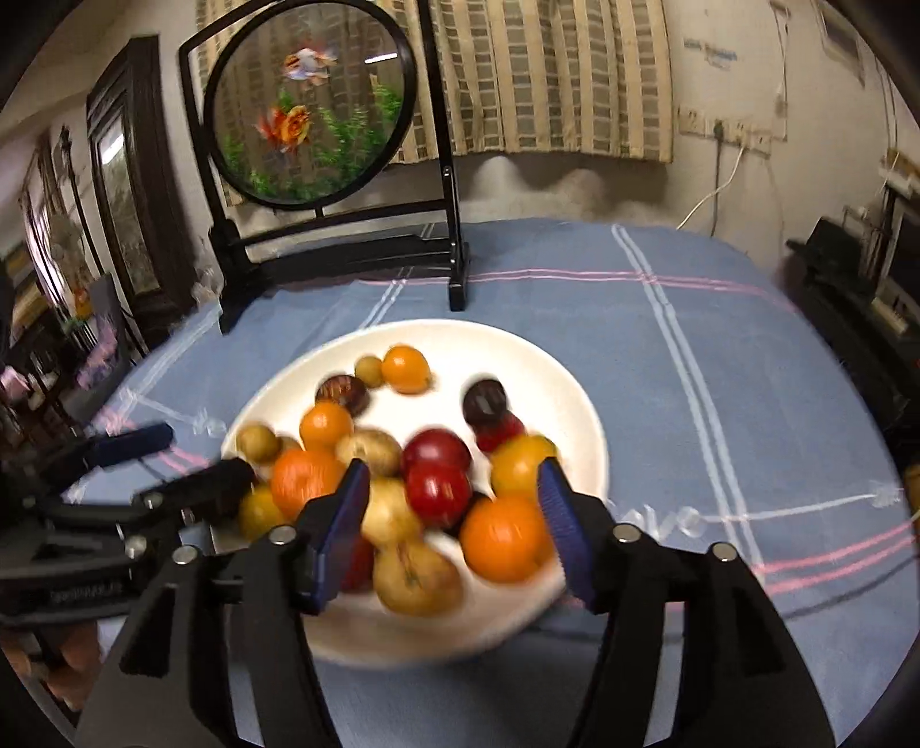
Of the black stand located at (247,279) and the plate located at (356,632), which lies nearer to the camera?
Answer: The plate
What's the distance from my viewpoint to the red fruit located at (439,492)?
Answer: 15.3 cm
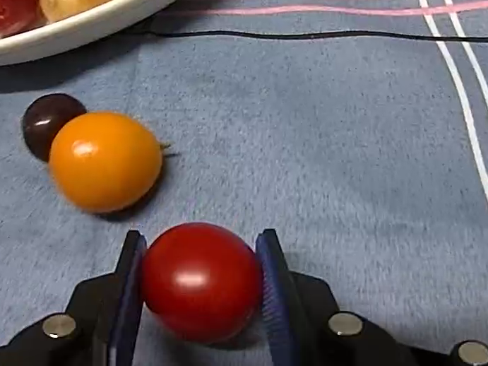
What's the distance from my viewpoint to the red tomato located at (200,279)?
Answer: 10.0 cm
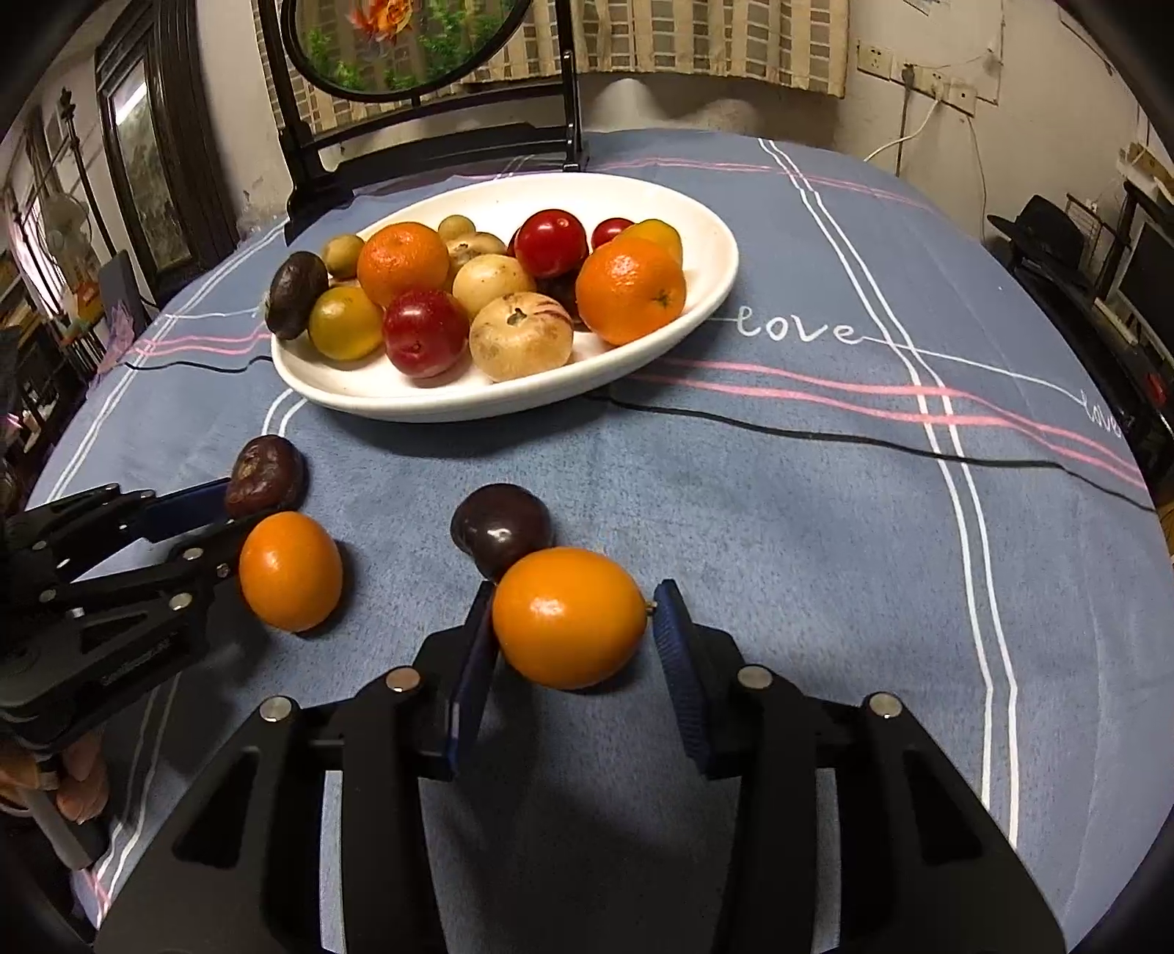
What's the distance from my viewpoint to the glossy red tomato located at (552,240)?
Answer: 17.0 cm
